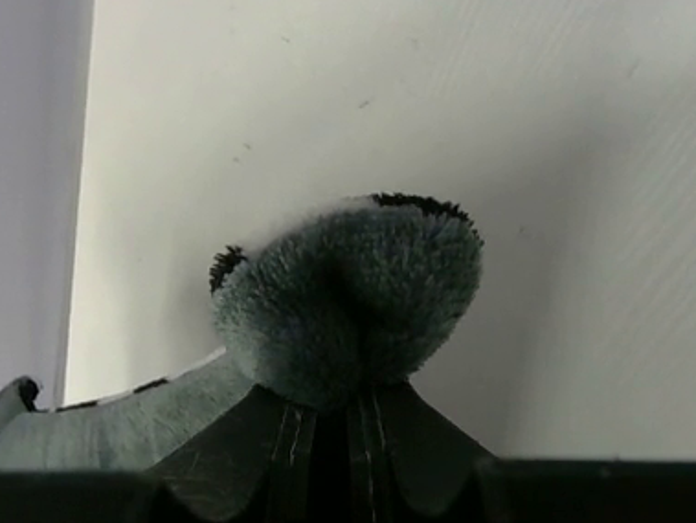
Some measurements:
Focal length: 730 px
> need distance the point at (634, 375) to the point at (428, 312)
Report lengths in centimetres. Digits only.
22.9
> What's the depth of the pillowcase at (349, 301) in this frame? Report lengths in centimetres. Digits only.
12.7
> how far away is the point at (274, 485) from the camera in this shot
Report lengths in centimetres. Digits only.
7.4
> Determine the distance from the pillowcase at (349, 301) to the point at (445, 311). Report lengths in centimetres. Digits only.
1.7
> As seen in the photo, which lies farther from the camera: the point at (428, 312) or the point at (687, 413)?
point at (687, 413)
